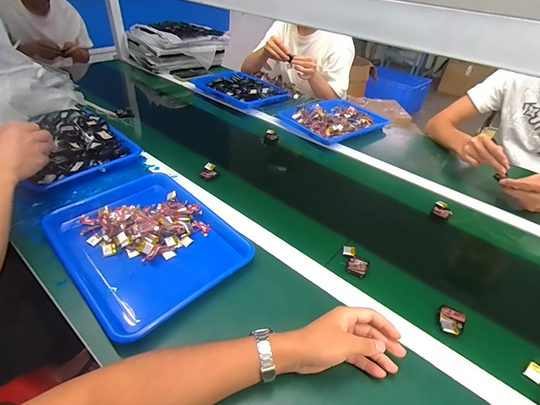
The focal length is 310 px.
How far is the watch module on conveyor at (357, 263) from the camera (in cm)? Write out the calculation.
Edges: (342, 248), (367, 272)
True size ≈ 6.2 cm
Size in the image = sqrt((367 - 342)^2 + (272 - 248)^2) = 35 px
Distance = focal length * true size / size in the image = 310 * 6.2 / 35 = 54.9 cm
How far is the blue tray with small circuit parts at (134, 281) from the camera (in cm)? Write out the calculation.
Edges: (102, 329), (245, 238)
True size ≈ 30.4 cm
Size in the image = sqrt((245 - 102)^2 + (329 - 238)^2) = 169 px
Distance = focal length * true size / size in the image = 310 * 30.4 / 169 = 55.8 cm
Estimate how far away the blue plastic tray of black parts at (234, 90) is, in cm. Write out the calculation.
Edges: (190, 79), (290, 95)
True size ≈ 38.7 cm
Size in the image = sqrt((290 - 190)^2 + (95 - 79)^2) = 101 px
Distance = focal length * true size / size in the image = 310 * 38.7 / 101 = 118.8 cm
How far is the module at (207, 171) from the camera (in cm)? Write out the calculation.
Edges: (215, 164), (204, 179)
True size ≈ 4.5 cm
Size in the image = sqrt((215 - 204)^2 + (179 - 164)^2) = 19 px
Distance = focal length * true size / size in the image = 310 * 4.5 / 19 = 73.4 cm
